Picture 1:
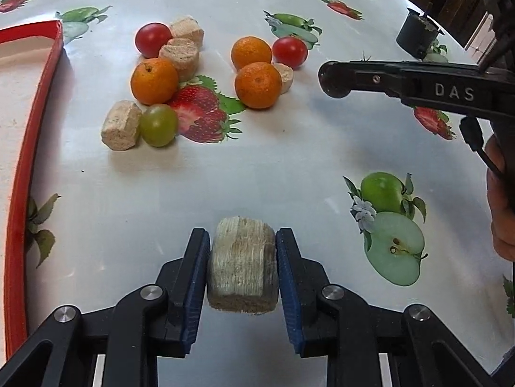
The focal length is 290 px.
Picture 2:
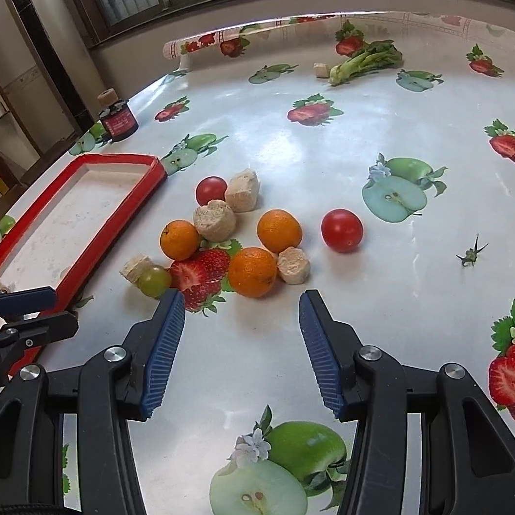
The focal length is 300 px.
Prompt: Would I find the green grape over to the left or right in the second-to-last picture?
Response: Left

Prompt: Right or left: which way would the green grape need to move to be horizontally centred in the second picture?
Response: Right

